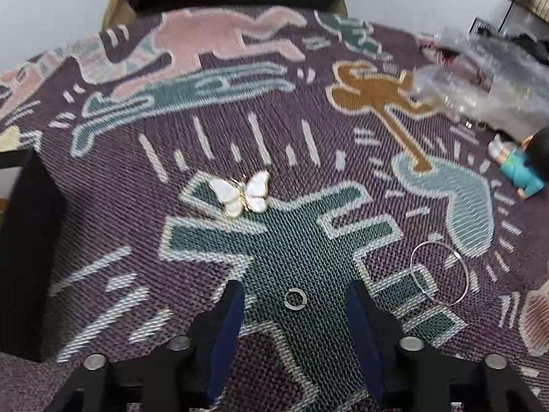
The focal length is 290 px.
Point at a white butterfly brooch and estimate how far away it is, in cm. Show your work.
Pixel: (236, 194)
Edges: (217, 198), (267, 191)
Size in pixels = sqrt((267 - 217)**2 + (198 - 191)**2) = 50 px
Real size ~ 3.3 cm
Depth = focal length * real size / size in pixels = 290 * 3.3 / 50 = 19.1 cm
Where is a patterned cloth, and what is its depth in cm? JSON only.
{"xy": [132, 114], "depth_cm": 22.5}
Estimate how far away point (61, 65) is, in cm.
25.1
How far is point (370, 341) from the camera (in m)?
0.083
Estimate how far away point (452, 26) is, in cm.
69.8
